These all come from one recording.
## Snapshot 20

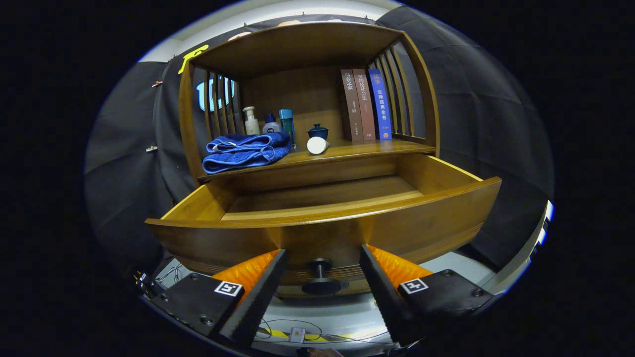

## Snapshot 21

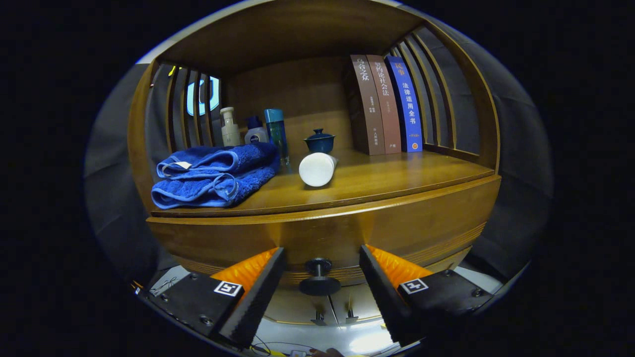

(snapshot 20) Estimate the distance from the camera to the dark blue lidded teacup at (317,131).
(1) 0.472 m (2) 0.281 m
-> 1
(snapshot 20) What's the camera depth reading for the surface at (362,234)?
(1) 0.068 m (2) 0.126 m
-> 2
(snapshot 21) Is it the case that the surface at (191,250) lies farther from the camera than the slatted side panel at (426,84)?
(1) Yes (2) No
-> 2
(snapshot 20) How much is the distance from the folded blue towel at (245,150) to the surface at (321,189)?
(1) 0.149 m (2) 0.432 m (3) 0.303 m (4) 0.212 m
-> 4
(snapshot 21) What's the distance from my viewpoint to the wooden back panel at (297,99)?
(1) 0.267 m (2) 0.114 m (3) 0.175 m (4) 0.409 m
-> 4
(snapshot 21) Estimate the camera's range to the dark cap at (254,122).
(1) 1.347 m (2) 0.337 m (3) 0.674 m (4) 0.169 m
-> 2
